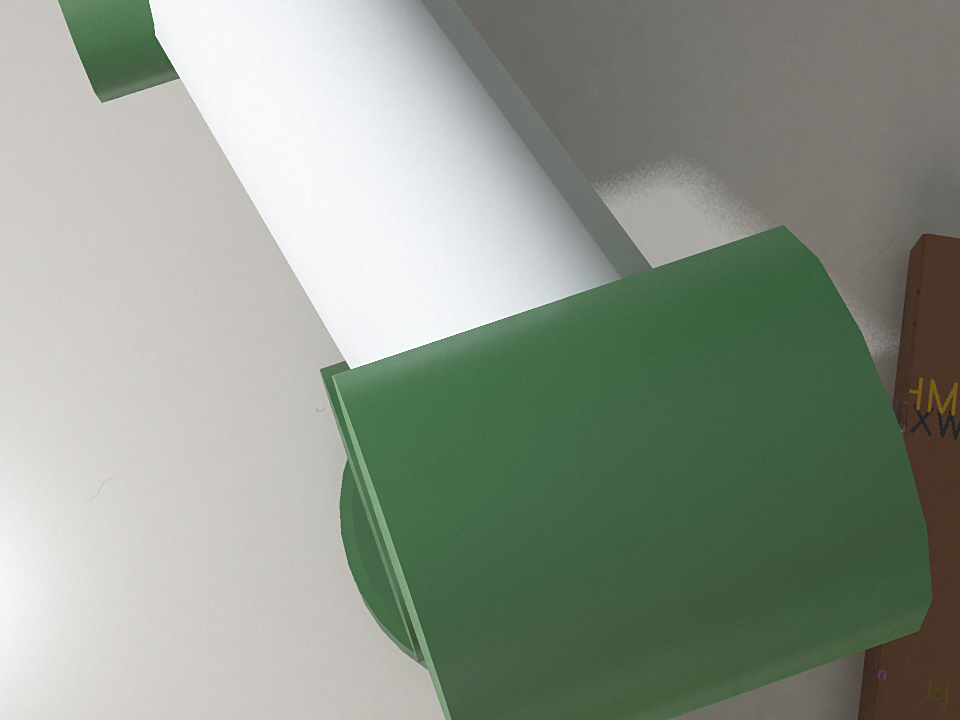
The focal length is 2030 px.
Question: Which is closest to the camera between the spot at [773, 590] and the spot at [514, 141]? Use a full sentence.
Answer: For the spot at [773, 590] versus the spot at [514, 141], closer to the camera is the spot at [773, 590].

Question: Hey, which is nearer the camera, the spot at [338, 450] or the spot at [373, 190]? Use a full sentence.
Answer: Between the spot at [338, 450] and the spot at [373, 190], the one closer to the camera is the spot at [373, 190].

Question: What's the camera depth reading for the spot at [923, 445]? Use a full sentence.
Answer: The distance from the camera to the spot at [923, 445] is 24.8 in.

